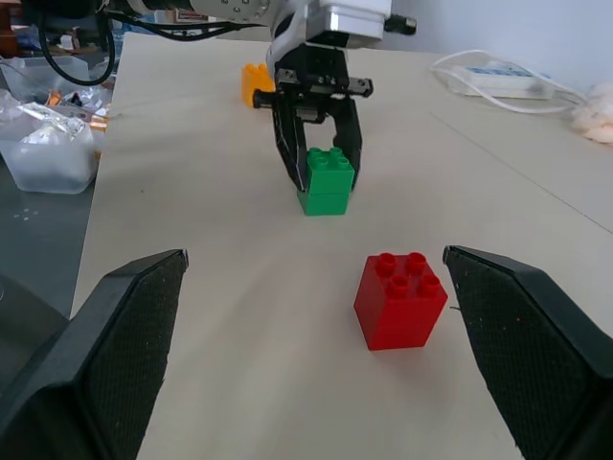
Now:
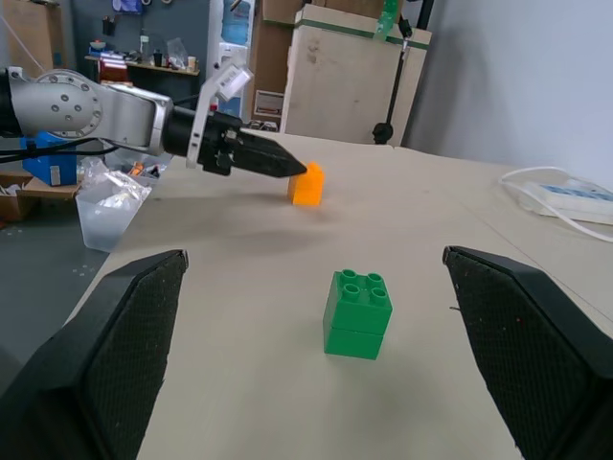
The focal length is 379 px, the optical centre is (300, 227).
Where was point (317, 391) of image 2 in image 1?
[312, 243]
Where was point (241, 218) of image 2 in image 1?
[209, 126]
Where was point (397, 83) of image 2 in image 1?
out of view
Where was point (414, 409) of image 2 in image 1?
[383, 245]
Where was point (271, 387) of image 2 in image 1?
[277, 245]
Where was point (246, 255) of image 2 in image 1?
[224, 156]
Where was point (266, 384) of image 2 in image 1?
[273, 244]
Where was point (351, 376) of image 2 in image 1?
[334, 231]
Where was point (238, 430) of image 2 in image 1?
[262, 274]
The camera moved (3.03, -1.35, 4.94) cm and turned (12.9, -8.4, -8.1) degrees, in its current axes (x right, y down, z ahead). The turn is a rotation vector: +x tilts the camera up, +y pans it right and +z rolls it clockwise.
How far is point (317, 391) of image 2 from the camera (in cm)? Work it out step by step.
Match in image 1: (312, 243)
Lens distortion: small
Corrected for the turn = (312, 243) rotated by (-12.9, 8.4, 8.1) degrees = (361, 337)
Parallax in y = 337 - 391 = -54 px
Pixels from centre = 337 - 227 = 110 px
Depth = (focal length × move down - pixels from centre × move ahead) / parallax = (379 × (-1.35) - 110 × 4.94) / (-54) = (-511.65 - 543.4) / (-54) = -1055.05 / (-54) = 19.5 cm
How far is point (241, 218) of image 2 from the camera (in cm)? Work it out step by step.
Match in image 1: (209, 126)
Lens distortion: small
Corrected for the turn = (209, 126) rotated by (-12.9, 8.4, 8.1) degrees = (277, 207)
Parallax in x = 277 - 241 = 36 px
Pixels from centre = 277 - 300 = -23 px
Depth = (focal length × move right - pixels from centre × move ahead) / parallax = (379 × 3.03 - (-23) × 4.94) / 36 = (1148.37 - (-113.62)) / 36 = 1261.99 / 36 = 35.1 cm
